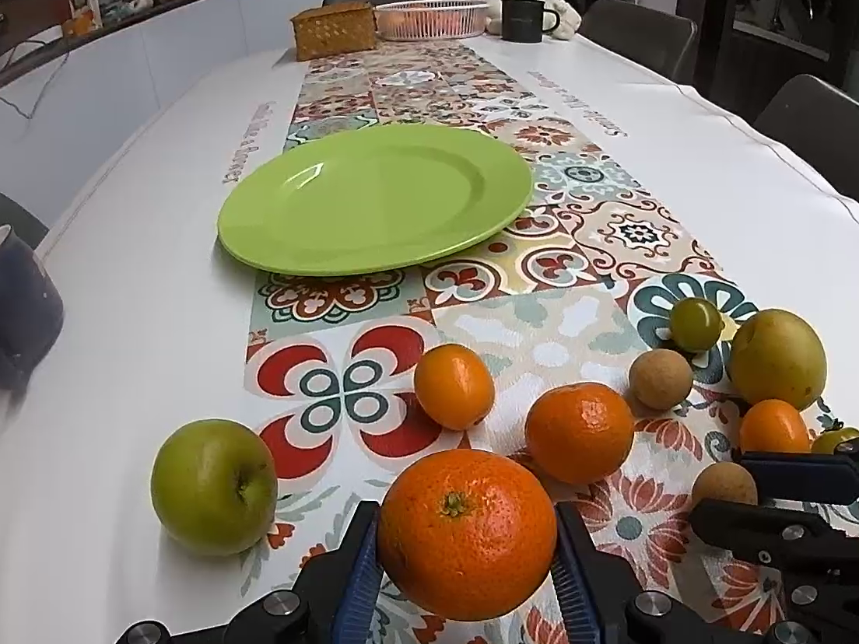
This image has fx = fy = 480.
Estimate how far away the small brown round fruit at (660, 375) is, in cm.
20.1
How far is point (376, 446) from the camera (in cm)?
19.5
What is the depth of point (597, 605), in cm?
7.6
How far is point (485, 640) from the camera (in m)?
0.146
